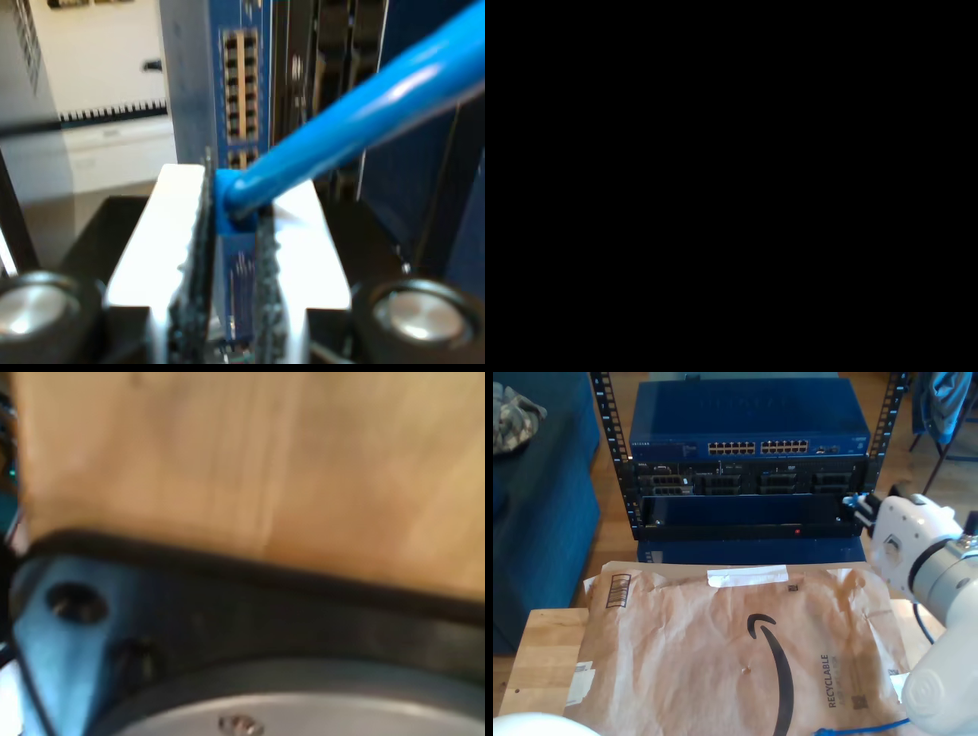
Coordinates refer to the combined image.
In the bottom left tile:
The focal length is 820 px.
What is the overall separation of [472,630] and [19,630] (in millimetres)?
84

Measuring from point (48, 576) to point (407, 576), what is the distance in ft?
0.21

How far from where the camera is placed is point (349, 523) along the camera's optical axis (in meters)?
0.14

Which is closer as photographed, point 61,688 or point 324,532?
point 324,532

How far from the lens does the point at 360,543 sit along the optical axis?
0.14m

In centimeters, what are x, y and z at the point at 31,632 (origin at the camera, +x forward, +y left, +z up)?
(15.6, 4.1, -1.5)

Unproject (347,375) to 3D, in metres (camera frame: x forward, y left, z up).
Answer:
(0.121, -0.015, 0.025)

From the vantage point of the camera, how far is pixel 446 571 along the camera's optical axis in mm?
143

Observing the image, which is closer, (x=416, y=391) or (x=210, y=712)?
(x=416, y=391)

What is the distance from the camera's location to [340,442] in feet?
0.42

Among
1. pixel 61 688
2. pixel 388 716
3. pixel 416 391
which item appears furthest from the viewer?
pixel 61 688

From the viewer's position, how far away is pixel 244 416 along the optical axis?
0.415 feet

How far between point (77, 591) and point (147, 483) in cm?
2.5

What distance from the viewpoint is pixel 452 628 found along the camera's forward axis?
0.470 feet

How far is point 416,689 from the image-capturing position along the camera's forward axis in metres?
0.15

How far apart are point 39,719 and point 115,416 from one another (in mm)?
59

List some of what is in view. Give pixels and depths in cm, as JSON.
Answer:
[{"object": "black mounting plate", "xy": [297, 611], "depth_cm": 14.4}]

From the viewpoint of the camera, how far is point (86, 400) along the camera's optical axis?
0.417 feet
